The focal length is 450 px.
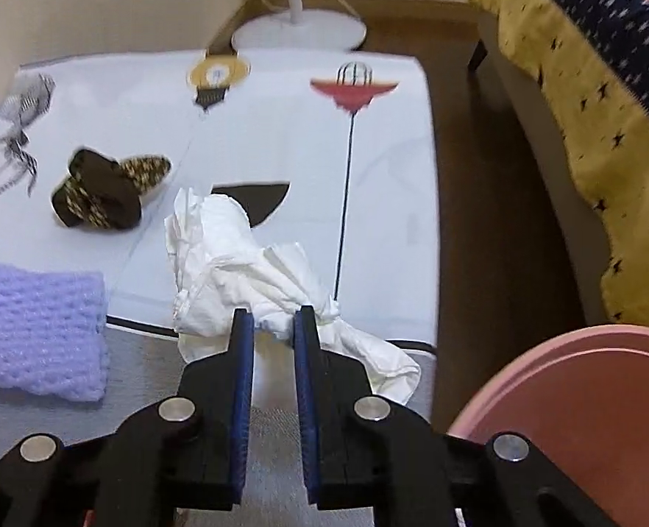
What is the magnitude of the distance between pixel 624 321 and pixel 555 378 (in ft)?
0.56

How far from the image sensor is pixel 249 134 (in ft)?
1.16

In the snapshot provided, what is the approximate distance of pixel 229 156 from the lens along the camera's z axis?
33.8cm

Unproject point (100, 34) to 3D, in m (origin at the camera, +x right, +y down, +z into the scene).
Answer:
(-0.368, -0.377, 0.615)

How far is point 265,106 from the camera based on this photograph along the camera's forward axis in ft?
1.24

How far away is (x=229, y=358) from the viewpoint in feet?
0.32

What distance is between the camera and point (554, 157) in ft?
1.87

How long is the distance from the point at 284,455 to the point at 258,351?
89 millimetres

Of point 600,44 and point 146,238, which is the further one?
point 600,44

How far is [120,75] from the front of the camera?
42.2cm

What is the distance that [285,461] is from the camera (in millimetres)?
194

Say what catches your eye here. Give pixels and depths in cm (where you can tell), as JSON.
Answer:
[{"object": "crumpled white tissue", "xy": [251, 269], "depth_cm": 13.1}, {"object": "pink bin", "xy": [633, 453]}]

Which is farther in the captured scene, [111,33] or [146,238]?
[111,33]

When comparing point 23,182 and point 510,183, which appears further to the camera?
point 510,183

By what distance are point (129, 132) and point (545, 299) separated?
0.67 meters

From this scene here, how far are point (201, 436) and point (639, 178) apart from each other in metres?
0.43

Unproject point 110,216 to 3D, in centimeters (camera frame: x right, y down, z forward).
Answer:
(-14.5, -3.0, 28.4)

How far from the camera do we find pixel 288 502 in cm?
18.0
